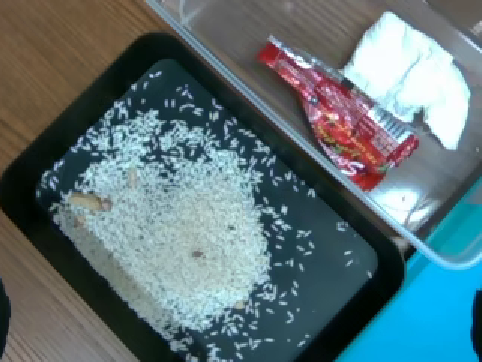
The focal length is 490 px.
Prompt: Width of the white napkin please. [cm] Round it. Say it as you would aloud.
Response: Six centimetres.

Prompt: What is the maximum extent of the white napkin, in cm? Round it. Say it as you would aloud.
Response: Ten centimetres.

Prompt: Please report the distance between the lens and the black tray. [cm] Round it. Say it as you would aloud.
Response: Forty-two centimetres.

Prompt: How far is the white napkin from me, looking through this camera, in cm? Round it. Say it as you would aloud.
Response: Thirty-seven centimetres.

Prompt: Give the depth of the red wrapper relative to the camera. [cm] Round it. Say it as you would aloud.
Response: Thirty-six centimetres.

